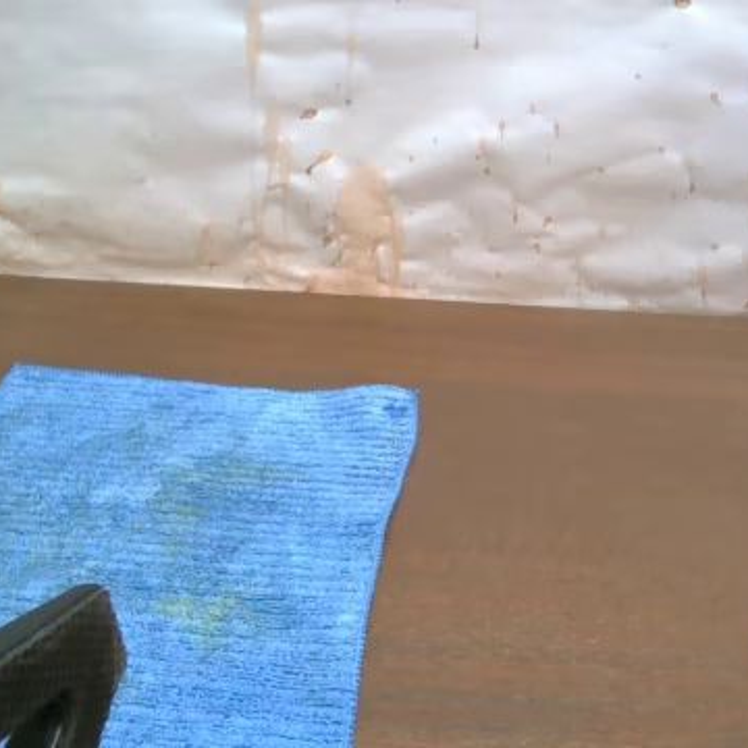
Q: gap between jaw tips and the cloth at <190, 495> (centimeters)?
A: 30.9 cm
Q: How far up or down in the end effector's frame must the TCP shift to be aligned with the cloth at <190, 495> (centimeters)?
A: down 15.2 cm
